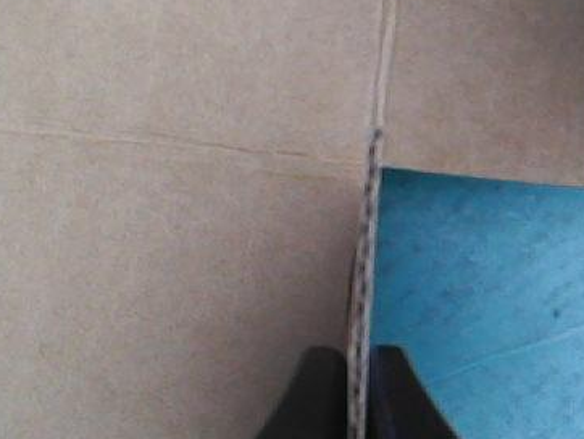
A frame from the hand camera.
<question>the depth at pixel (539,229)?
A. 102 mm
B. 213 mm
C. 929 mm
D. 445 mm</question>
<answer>B. 213 mm</answer>
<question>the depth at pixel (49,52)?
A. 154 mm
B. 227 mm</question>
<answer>B. 227 mm</answer>
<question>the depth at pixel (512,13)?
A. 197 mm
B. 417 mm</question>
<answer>A. 197 mm</answer>
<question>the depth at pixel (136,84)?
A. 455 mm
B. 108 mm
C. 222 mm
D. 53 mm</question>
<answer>C. 222 mm</answer>
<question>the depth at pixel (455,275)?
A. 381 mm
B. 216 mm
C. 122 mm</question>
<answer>B. 216 mm</answer>
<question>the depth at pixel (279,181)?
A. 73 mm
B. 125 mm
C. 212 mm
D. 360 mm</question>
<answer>C. 212 mm</answer>
